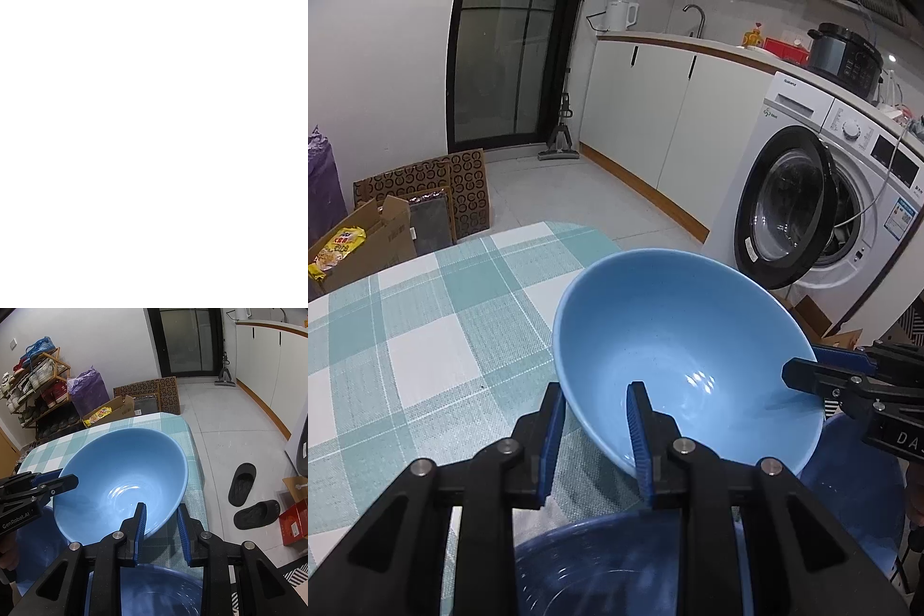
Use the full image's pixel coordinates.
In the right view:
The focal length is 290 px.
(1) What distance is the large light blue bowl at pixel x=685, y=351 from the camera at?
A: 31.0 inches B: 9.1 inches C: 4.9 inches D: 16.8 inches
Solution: B
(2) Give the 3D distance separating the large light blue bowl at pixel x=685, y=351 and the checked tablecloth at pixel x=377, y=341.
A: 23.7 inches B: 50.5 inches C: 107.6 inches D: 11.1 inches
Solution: D
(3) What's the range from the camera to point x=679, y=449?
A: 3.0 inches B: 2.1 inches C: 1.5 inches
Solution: A
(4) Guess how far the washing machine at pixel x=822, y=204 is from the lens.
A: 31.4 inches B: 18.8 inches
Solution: B
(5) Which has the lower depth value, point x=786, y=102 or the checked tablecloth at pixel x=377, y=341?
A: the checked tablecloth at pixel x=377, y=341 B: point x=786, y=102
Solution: A
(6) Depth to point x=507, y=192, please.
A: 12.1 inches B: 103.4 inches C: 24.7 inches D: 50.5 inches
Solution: D
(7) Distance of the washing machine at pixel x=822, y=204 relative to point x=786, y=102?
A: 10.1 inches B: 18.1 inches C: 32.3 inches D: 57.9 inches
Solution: B
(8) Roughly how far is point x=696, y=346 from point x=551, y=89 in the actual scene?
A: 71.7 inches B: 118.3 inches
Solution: A
